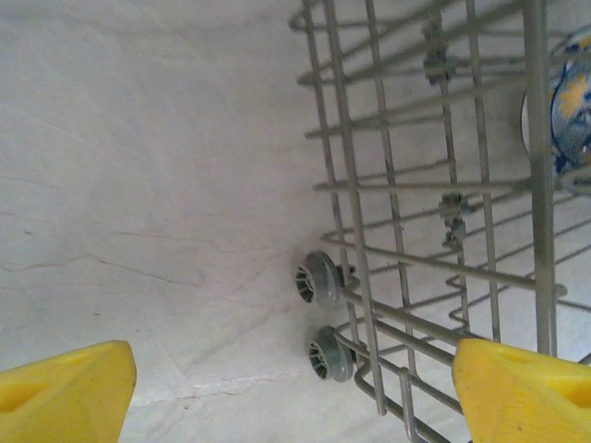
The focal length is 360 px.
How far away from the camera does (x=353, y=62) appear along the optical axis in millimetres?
253

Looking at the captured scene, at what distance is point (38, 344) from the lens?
7.02 inches

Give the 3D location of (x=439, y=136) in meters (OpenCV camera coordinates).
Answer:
(0.122, -0.071, 0.295)

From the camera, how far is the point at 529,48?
0.089 metres

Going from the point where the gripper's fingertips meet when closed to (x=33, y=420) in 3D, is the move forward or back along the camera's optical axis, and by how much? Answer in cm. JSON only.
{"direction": "back", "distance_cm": 3.4}

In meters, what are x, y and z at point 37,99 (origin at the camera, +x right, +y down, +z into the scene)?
(-0.122, -0.060, 0.173)

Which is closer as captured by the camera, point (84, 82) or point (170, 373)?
point (84, 82)

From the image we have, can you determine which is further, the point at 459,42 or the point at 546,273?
the point at 459,42

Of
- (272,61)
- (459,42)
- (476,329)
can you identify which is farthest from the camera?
(476,329)

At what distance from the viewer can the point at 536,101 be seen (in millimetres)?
90

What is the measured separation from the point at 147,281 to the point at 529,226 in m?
0.357

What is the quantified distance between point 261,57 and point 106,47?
0.087 m

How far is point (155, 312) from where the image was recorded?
7.98 inches

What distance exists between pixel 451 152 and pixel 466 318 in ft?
0.478

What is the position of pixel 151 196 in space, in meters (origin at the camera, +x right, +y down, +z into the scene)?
(-0.076, -0.015, 0.199)

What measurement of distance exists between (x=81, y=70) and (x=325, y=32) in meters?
0.151

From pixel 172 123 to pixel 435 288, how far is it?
240 mm

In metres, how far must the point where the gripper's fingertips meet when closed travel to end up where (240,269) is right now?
0.135

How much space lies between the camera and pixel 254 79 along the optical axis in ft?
0.726

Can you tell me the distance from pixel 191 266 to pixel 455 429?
286 millimetres

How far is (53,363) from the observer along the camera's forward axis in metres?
0.076

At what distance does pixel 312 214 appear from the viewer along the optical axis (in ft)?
0.805

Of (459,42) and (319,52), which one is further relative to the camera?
(459,42)

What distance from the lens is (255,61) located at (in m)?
0.221

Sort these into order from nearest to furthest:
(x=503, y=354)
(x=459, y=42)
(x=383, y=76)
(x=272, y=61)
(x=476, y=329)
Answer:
(x=503, y=354)
(x=272, y=61)
(x=383, y=76)
(x=459, y=42)
(x=476, y=329)

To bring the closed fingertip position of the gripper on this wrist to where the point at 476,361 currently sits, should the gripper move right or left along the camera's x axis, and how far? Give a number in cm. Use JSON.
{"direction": "right", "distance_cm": 4.2}

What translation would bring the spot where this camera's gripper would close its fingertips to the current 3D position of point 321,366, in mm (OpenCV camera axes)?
(20, 61, 148)
